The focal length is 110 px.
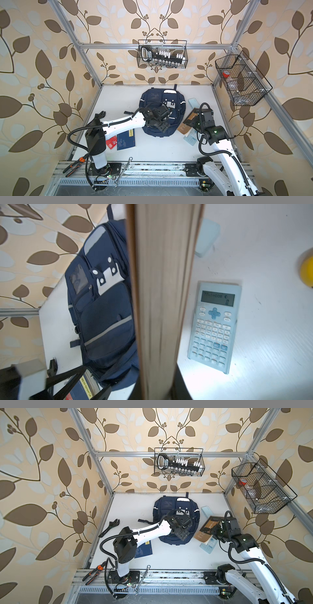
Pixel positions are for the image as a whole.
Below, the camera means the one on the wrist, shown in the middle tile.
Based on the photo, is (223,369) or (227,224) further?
(227,224)

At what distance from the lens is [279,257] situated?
19.5 cm

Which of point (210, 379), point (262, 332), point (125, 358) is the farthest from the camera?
point (125, 358)

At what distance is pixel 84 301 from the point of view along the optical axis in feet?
1.233

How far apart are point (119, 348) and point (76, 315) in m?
0.248

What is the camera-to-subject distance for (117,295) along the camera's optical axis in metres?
0.293

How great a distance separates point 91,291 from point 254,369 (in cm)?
45.2

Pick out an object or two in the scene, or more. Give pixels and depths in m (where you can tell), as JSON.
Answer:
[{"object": "bag", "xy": [101, 314], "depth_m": 0.327}, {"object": "light-blue calculator", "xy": [215, 326], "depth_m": 0.223}, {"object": "brown book", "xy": [162, 289]}]

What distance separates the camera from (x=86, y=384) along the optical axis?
1.347 feet

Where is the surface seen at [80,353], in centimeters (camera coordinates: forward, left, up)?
(45.4, 33.0, -21.1)

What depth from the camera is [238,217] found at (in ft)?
0.743

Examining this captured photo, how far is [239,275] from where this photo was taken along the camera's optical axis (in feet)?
0.723

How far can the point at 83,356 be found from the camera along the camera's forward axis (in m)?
0.384

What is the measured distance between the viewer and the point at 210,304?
22.9 cm

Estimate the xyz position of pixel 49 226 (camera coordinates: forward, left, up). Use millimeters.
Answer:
(415, 422, 259)

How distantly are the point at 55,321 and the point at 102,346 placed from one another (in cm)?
47.3

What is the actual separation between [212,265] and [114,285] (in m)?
0.252

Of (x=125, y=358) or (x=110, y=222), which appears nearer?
(x=125, y=358)
